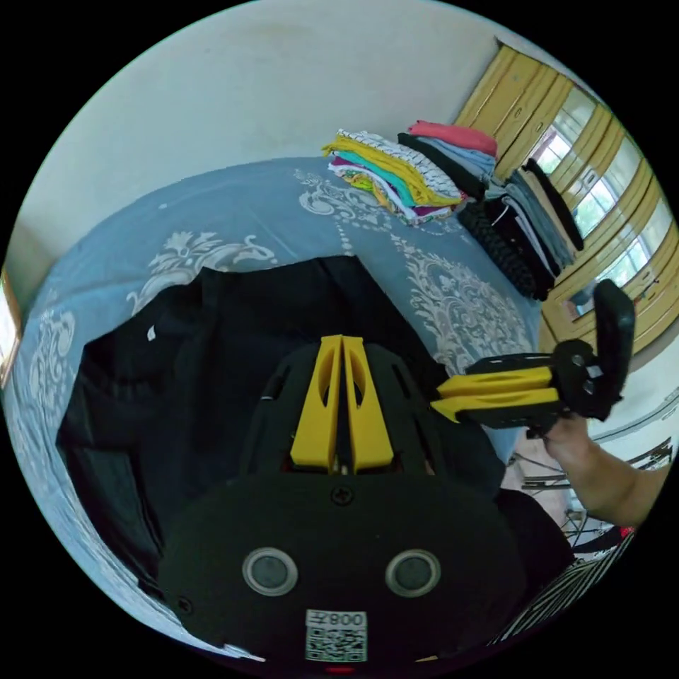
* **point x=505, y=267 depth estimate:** 47.9 centimeters
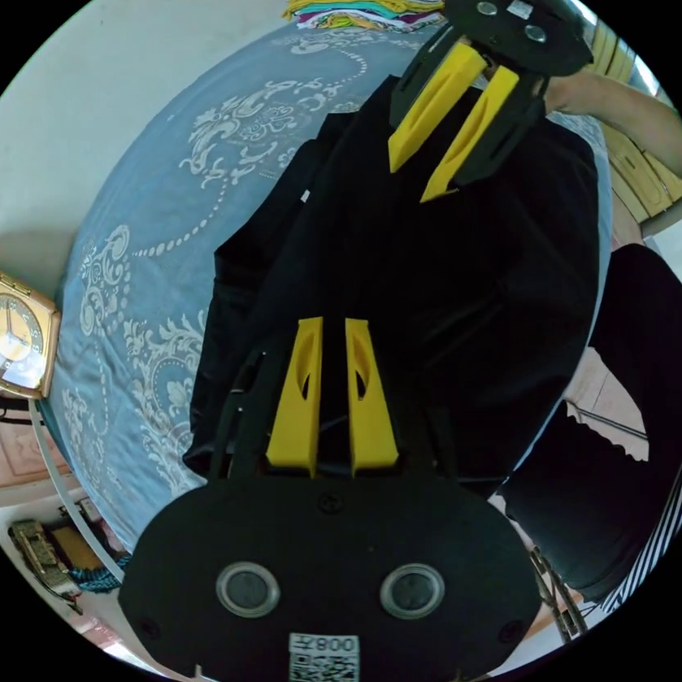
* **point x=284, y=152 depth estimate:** 20.9 centimeters
